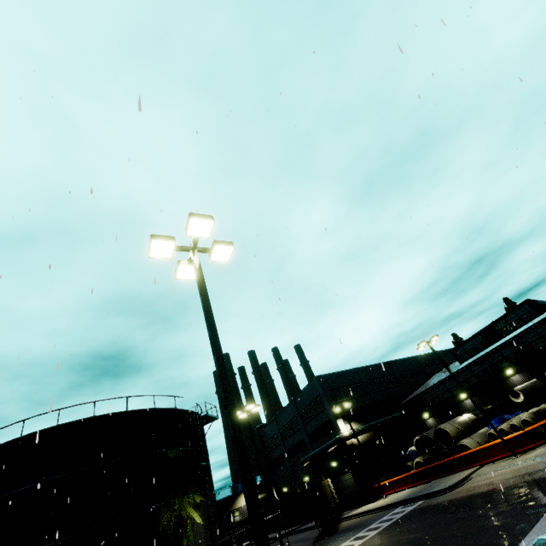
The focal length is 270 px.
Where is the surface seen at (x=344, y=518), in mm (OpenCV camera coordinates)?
(7575, 26083, 29031)

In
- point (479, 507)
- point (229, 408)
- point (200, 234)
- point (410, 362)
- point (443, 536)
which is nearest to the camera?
point (229, 408)

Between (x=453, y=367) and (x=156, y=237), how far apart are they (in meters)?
44.4

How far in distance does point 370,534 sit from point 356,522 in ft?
26.6

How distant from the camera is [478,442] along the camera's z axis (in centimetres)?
2562

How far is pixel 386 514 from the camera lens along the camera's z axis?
2275 cm

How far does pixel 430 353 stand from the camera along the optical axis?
5509 centimetres

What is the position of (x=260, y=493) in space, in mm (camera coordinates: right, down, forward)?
(-3047, 54325, 67250)

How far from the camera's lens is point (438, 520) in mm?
15086

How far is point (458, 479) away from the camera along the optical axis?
21.2 m

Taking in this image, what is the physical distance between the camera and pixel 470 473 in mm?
21906

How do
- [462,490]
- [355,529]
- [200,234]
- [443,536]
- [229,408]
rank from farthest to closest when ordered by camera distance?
[355,529]
[462,490]
[443,536]
[200,234]
[229,408]

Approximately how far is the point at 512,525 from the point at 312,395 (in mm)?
31783

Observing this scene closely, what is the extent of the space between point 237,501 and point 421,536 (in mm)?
66352

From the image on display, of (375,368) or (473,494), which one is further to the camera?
(375,368)

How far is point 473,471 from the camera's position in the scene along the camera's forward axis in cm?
2214

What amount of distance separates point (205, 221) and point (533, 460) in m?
26.0

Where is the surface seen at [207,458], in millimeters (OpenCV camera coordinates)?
(-5902, 16780, 24688)

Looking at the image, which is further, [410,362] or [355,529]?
[410,362]

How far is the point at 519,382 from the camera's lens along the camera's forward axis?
90.8 feet

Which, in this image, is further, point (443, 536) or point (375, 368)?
point (375, 368)

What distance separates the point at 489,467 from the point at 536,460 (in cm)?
450

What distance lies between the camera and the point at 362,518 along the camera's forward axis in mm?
25812
